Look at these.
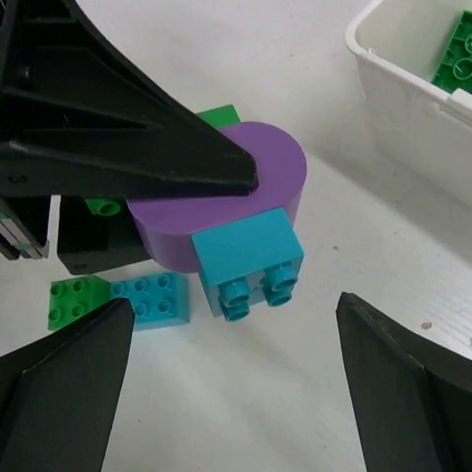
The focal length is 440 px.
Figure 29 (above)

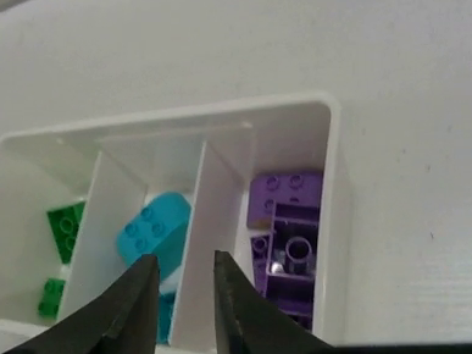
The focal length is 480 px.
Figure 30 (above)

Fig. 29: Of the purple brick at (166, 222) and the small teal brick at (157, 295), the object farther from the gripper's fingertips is the small teal brick.
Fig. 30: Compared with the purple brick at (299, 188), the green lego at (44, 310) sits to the left in the photo.
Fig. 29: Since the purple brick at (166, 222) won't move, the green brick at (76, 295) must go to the right in the image to meet it.
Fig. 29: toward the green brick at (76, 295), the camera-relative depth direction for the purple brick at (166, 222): farther
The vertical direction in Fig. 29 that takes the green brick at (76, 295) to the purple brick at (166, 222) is up.
